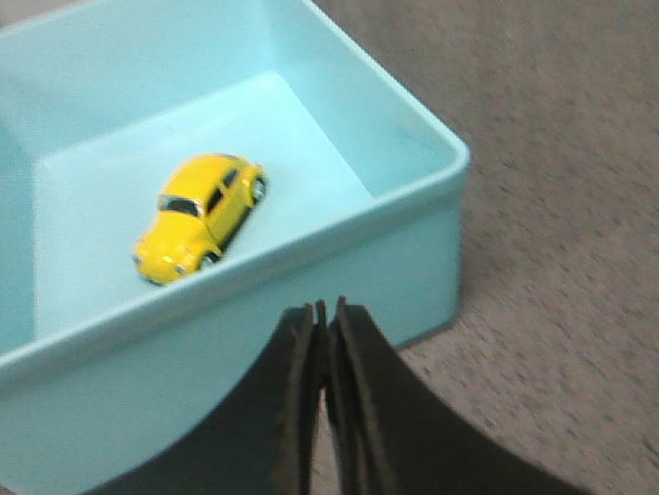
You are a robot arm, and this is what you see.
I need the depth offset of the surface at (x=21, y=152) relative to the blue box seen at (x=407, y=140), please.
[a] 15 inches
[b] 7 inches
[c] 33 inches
b
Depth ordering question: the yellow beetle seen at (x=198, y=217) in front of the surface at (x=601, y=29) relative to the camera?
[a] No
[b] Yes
b
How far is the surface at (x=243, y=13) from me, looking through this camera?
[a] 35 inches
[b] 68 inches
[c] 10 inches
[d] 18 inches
d
